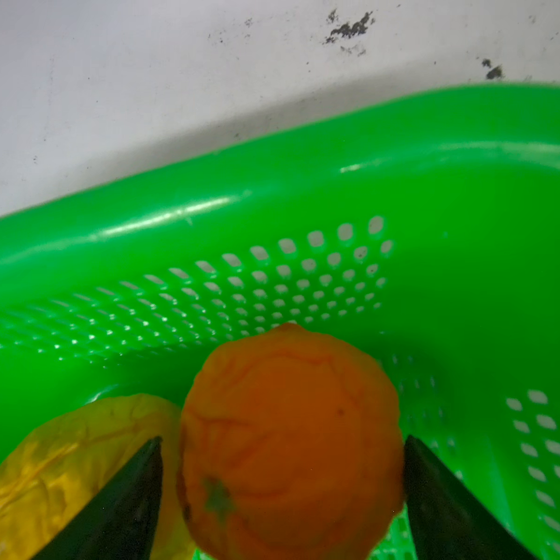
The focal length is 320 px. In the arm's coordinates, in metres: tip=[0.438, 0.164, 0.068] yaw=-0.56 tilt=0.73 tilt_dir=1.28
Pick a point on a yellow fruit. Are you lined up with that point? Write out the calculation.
Yellow fruit: at (70, 451)
Where the gripper would land if lowered vertically: (280, 454)
Gap right in the image: about -0.060 m
Gap up in the image: about 0.002 m
Image right, in the arm's axes = (cos(yaw), sin(yaw)) = (cos(-0.56), sin(-0.56)) = (0.847, -0.531)
Image up, in the arm's axes = (-sin(yaw), cos(yaw)) = (0.531, 0.847)
Move = gap right * image right + gap up * image up = -0.060 * (0.847, -0.531) + 0.002 * (0.531, 0.847) = (-0.050, 0.034) m
Goal = tip + move = (0.438, 0.164) + (-0.050, 0.034) = (0.388, 0.198) m
Length of the move = sqrt((-0.050)^2 + 0.034^2) = 0.060 m
Lined up (within 0.02 m)? 0.060 >= 0.02, so no
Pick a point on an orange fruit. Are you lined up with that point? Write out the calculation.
Orange fruit: at (288, 426)
Where the gripper would land if lowered vertically: (280, 454)
Gap right in the image: about 0.005 m
Gap up in the image: about 0.010 m
Image right, in the arm's axes = (cos(yaw), sin(yaw)) = (cos(-0.56), sin(-0.56)) = (0.847, -0.531)
Image up, in the arm's axes = (-sin(yaw), cos(yaw)) = (0.531, 0.847)
Move = gap right * image right + gap up * image up = 0.005 * (0.847, -0.531) + 0.010 * (0.531, 0.847) = (0.010, 0.006) m
Goal = tip + move = (0.438, 0.164) + (0.010, 0.006) = (0.448, 0.170) m
Length of the move = sqrt(0.010^2 + 0.006^2) = 0.012 m
Lined up (within 0.02 m)? 0.012 < 0.02, so yes
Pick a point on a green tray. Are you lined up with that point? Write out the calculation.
Green tray: at (517, 194)
Where the gripper would land if lowered vertically: (280, 454)
Gap right in the image: about 0.057 m
Gap up in the image: about 0.056 m
Image right, in the arm's axes = (cos(yaw), sin(yaw)) = (cos(-0.56), sin(-0.56)) = (0.847, -0.531)
Image up, in the arm's axes = (-sin(yaw), cos(yaw)) = (0.531, 0.847)
Move = gap right * image right + gap up * image up = 0.057 * (0.847, -0.531) + 0.056 * (0.531, 0.847) = (0.078, 0.017) m
Goal = tip + move = (0.438, 0.164) + (0.078, 0.017) = (0.516, 0.181) m
Length of the move = sqrt(0.078^2 + 0.017^2) = 0.080 m
Lined up (within 0.02 m)? 0.080 >= 0.02, so no
